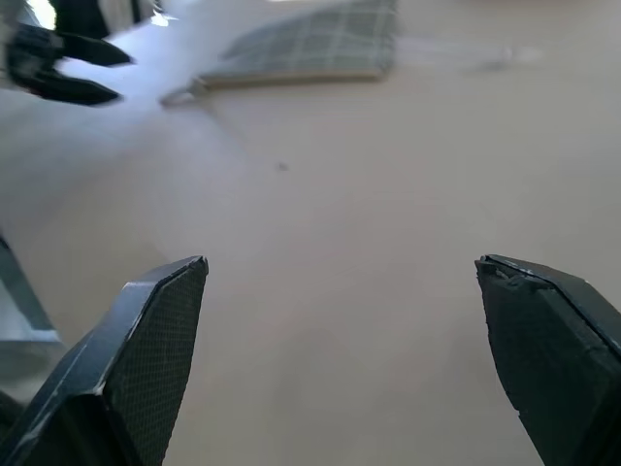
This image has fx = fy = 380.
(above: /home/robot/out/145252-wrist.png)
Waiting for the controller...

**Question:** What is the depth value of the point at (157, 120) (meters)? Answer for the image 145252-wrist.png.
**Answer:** About 0.376 m

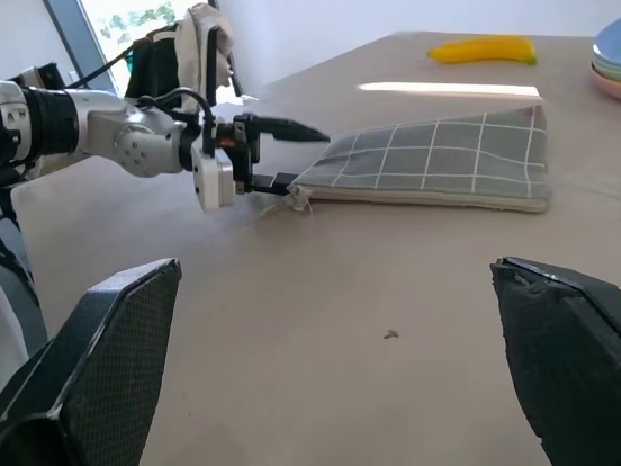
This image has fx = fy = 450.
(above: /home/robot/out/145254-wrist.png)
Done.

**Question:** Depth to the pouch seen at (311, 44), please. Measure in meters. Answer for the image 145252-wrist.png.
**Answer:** About 0.392 m

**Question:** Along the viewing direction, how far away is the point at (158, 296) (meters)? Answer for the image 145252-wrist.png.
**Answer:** About 0.073 m

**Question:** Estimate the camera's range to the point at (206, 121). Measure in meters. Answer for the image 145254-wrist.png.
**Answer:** About 0.366 m

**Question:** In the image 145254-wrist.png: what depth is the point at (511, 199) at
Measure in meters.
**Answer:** About 0.340 m

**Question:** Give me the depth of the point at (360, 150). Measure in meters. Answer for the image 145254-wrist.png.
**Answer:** About 0.433 m

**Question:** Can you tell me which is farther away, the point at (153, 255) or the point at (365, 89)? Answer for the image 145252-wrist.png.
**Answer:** The point at (365, 89)

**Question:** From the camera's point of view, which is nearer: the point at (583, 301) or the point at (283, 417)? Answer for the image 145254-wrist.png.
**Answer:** The point at (583, 301)

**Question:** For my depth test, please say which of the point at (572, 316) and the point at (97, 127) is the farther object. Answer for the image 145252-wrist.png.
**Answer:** The point at (97, 127)

